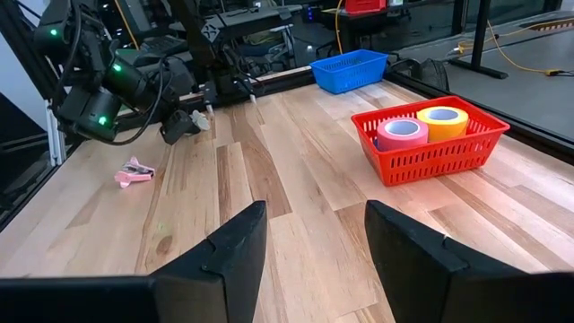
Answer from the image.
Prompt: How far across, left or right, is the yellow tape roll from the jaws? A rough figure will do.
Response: right by 187 millimetres

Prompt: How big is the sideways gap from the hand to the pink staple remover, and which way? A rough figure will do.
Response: left by 265 millimetres

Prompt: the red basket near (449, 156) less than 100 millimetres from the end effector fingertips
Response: no

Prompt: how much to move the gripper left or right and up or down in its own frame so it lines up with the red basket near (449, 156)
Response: right by 174 millimetres, down by 57 millimetres

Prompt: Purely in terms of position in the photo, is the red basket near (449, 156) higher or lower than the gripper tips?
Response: higher

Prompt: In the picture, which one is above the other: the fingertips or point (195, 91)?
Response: point (195, 91)

